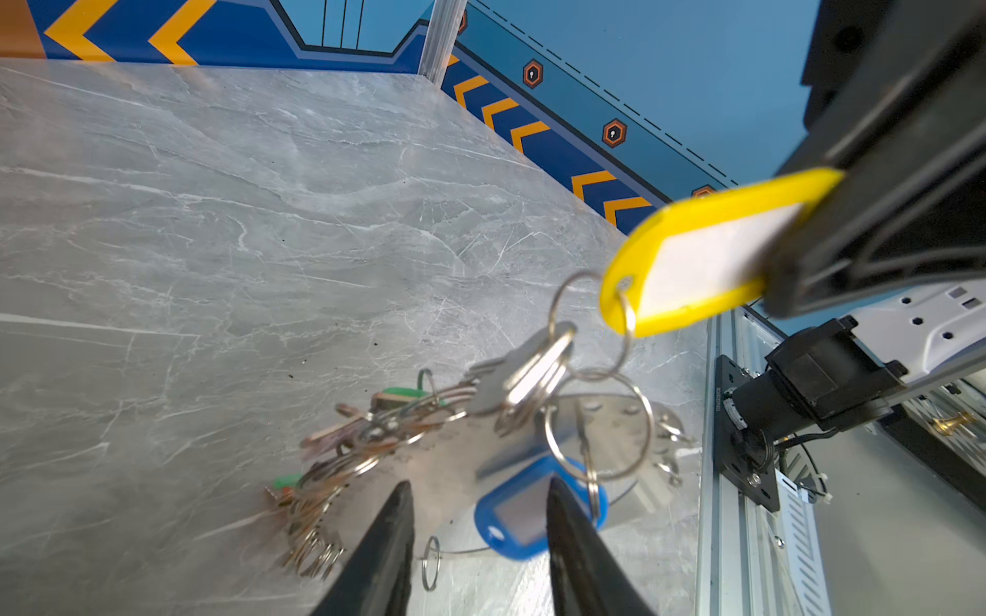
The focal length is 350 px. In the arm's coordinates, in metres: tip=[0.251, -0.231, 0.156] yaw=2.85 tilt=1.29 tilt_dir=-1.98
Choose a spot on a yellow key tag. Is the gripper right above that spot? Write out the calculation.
Yellow key tag: pixel (689, 260)
Spot straight below the gripper: (477, 500)
Offset right in the picture: about 0.002 m
Offset up in the picture: about 0.009 m
Picture right, in the arm's axes = (cos(yaw), sin(yaw)) = (cos(2.85), sin(2.85)) = (-0.958, 0.287)
Picture up, in the arm's axes = (-sin(yaw), cos(yaw)) = (-0.287, -0.958)
Move = offset right * picture right + offset up * picture up = 0.002 * (-0.958, 0.287) + 0.009 * (-0.287, -0.958) = (-0.004, -0.008) m
Goal = tip + move = (0.251, -0.231) + (-0.004, -0.008) = (0.247, -0.239) m
Length of the move = sqrt((-0.004)^2 + (-0.008)^2) = 0.009 m
Lined up (within 0.02 m)? 0.009 < 0.02, so yes
